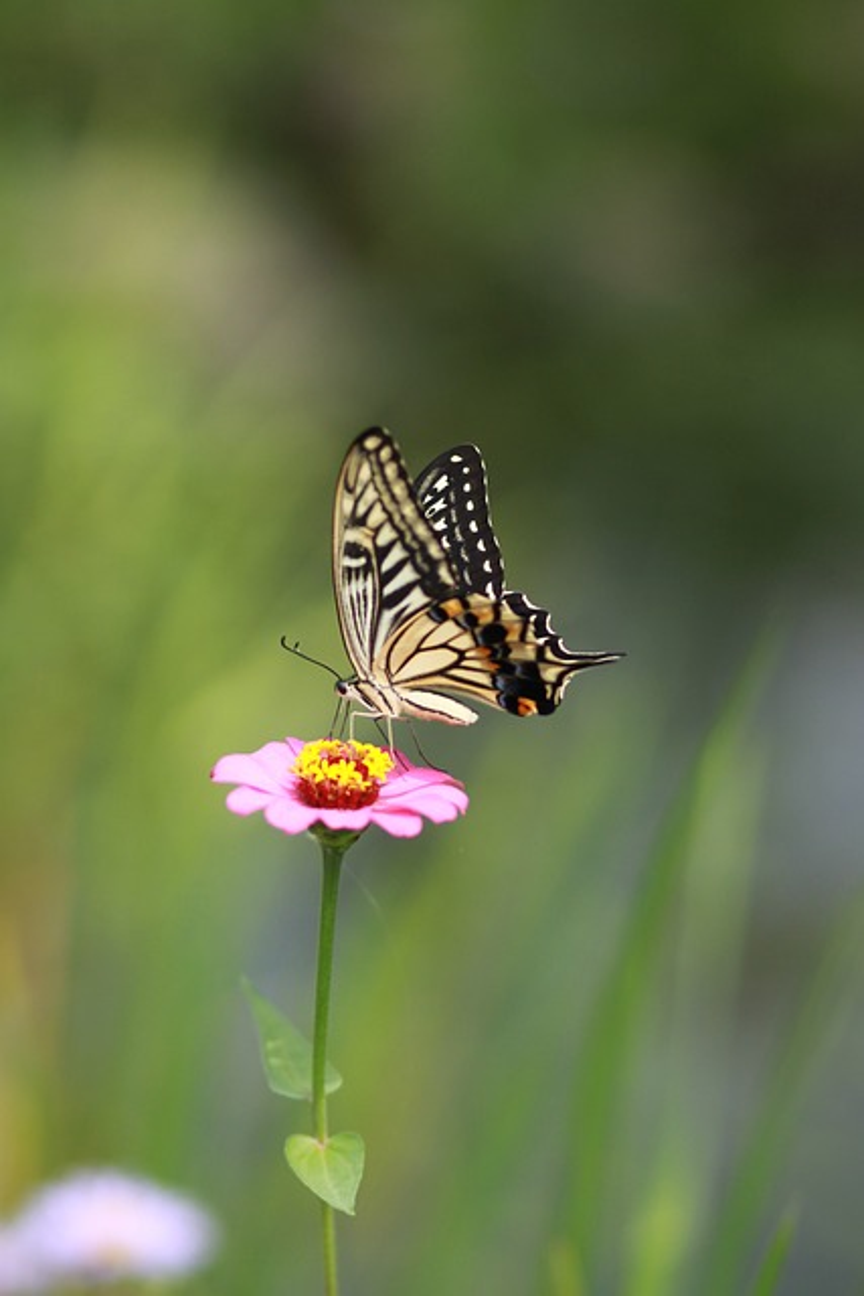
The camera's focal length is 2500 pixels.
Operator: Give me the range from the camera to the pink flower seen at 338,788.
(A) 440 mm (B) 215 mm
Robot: (A)
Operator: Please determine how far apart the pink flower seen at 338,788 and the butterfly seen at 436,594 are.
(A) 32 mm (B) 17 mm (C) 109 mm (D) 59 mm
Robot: (D)
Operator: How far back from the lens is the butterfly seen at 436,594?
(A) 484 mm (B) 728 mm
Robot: (A)
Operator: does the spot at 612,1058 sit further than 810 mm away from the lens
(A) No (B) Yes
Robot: (A)
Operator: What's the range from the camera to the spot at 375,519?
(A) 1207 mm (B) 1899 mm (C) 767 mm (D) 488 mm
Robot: (D)
